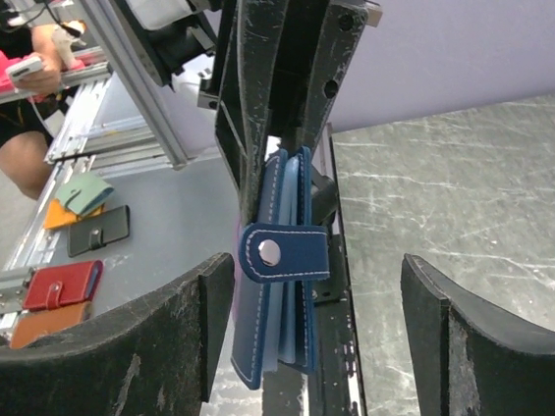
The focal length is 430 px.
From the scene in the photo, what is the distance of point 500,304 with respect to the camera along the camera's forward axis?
0.510 meters

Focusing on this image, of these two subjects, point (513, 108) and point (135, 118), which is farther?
point (135, 118)

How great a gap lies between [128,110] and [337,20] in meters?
0.957

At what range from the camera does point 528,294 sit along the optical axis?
1.667 feet

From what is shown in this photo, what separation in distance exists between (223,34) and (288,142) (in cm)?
6.9

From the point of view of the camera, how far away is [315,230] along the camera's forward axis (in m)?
0.182

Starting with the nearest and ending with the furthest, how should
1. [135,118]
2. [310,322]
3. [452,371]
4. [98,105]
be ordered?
[452,371] < [310,322] < [135,118] < [98,105]

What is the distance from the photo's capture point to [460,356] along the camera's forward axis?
0.079 meters

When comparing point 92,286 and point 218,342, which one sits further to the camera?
point 92,286

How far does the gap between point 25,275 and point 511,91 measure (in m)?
0.921

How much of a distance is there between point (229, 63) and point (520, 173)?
1.914ft

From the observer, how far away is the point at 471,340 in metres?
0.072

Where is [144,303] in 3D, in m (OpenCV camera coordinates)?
(-0.031, 0.022, 0.104)

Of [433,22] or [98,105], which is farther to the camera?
[98,105]

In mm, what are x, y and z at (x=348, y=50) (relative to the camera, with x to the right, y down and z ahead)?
(35, -78, 209)

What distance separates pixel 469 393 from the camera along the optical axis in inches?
2.91

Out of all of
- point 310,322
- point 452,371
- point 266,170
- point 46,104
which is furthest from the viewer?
point 46,104

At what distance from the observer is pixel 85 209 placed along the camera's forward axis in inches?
31.79

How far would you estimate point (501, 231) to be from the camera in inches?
22.85

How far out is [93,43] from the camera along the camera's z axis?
130.4 centimetres

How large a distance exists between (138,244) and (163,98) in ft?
0.857

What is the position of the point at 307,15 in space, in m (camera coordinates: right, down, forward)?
(0.015, -0.095, 0.210)

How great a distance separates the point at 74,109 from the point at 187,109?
1.608 ft
